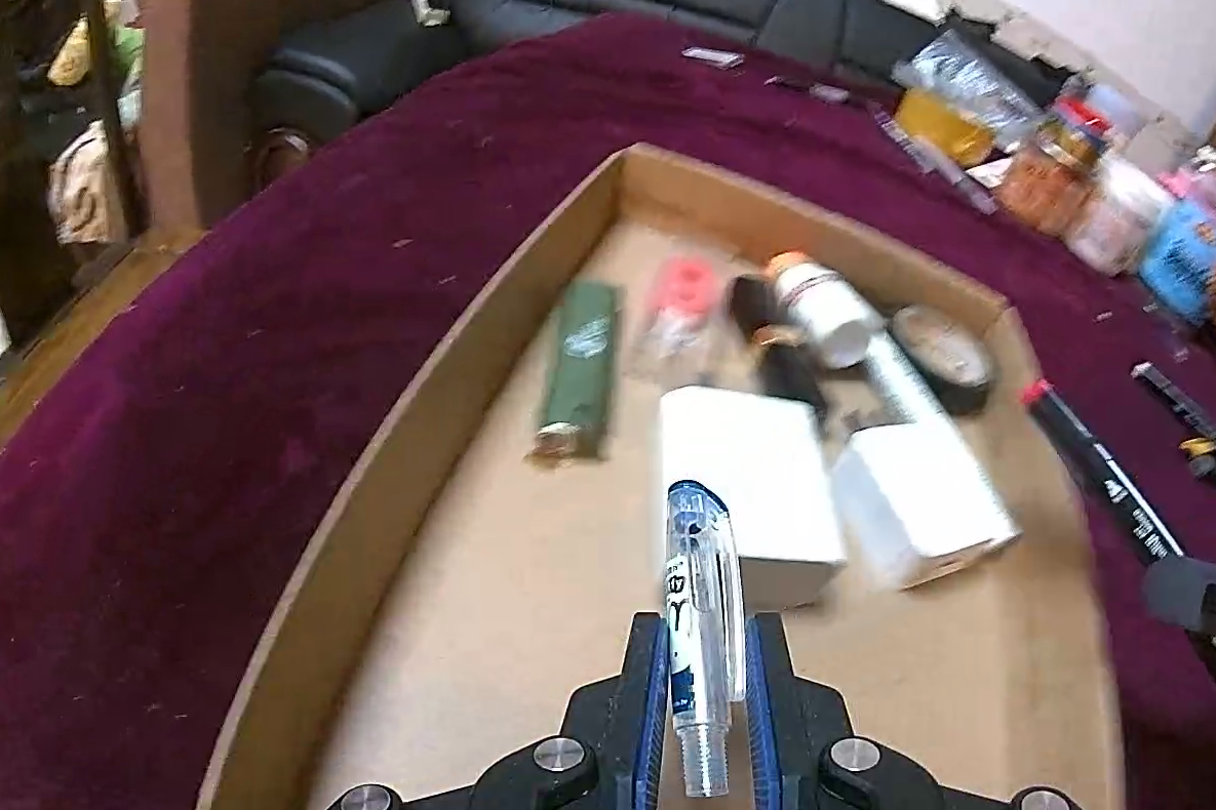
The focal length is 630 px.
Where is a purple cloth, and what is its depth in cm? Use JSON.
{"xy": [183, 418], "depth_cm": 13.9}
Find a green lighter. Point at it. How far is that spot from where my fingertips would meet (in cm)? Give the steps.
Where the fingertips would meet: pixel (697, 638), depth ~ 13.1 cm
Green lighter: pixel (581, 372), depth ~ 18.6 cm
Ahead = object depth - fingertip depth = 18.6 - 13.1 = 5.5 cm
Right of the fingertips ~ -3.5 cm
Down from the fingertips ~ -6.5 cm
Distance = sqrt(ahead**2 + right**2 + down**2) = sqrt(5.5**2 + (-3.5)**2 + (-6.5)**2) = 9.2 cm
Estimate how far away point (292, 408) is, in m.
0.16
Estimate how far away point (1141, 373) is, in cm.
37.5
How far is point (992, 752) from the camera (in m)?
0.16
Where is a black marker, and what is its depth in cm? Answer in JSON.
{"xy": [1102, 470], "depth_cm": 15.4}
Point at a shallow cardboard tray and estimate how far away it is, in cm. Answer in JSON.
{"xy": [409, 408], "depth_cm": 13.4}
